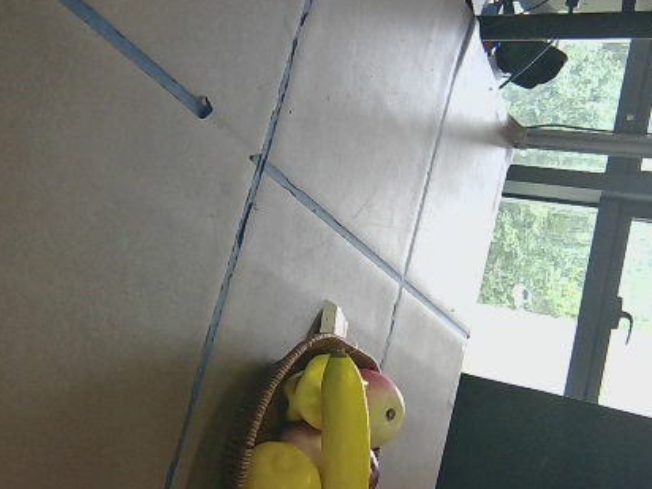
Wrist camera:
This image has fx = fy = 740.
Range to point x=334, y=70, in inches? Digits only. 28.1
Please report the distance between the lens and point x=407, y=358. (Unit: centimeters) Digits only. 103.3
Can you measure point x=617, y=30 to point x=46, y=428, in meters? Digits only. 1.034
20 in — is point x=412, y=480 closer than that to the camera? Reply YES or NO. NO.
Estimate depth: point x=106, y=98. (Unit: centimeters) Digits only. 45.1
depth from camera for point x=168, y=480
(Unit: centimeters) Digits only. 56.4
